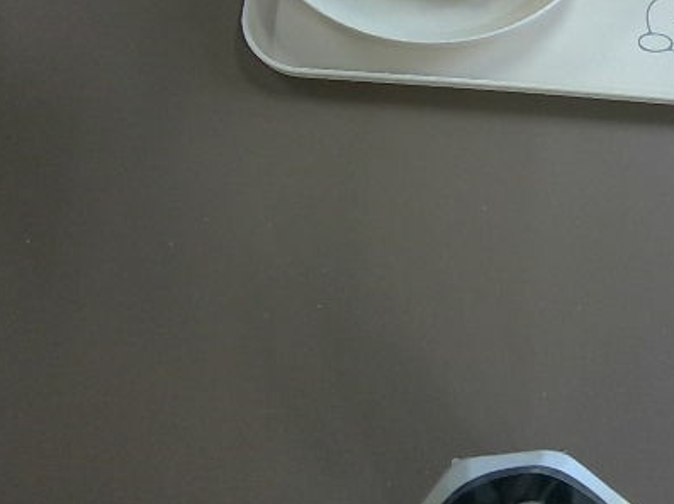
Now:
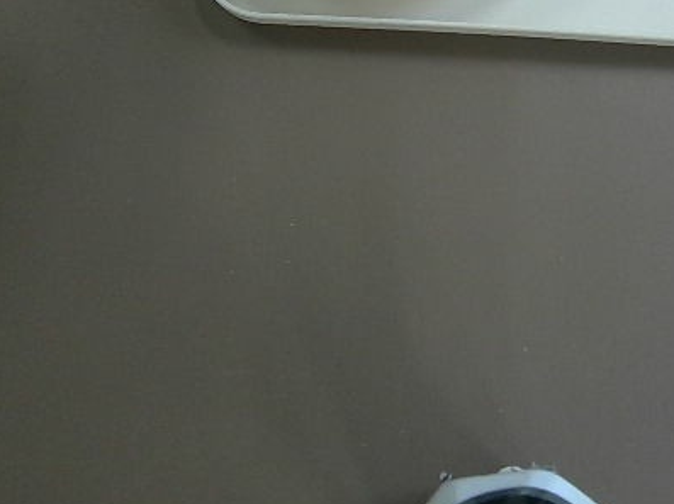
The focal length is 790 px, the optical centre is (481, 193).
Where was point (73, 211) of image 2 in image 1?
[118, 254]
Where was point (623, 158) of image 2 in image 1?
[640, 213]
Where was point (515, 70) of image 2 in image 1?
[537, 126]
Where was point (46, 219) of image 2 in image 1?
[92, 261]
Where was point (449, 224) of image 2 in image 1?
[473, 273]
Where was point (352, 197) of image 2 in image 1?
[382, 245]
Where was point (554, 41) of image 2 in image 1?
[575, 99]
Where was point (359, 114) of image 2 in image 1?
[389, 165]
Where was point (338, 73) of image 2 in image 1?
[370, 126]
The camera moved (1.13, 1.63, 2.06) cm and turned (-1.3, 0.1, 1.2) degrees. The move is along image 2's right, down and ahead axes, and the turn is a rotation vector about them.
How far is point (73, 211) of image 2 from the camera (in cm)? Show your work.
Match in image 1: (118, 254)
Lens distortion: small
With the camera's turn undone = (118, 254) rotated by (1.3, -0.1, -1.2) degrees = (118, 244)
Shift in x = 118 - 73 = 45 px
Pixels from centre = 118 - 481 = -363 px
Depth = (focal length * move right - pixels from centre * move ahead) / shift = (790 * 1.13 - (-363) * 2.06) / 45 = (892.7 - (-747.78)) / 45 = 1640.48 / 45 = 36.5 cm
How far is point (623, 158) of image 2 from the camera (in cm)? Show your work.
Match in image 1: (640, 213)
Lens distortion: small
With the camera's turn undone = (640, 213) rotated by (1.3, -0.1, -1.2) degrees = (639, 192)
Shift in y = 192 - 158 = 34 px
Pixels from centre = 192 - 193 = -1 px
Depth = (focal length * move down - pixels from centre * move ahead) / shift = (790 * 1.63 - (-1) * 2.06) / 34 = (1287.7 - (-2.06)) / 34 = 1289.76 / 34 = 37.9 cm
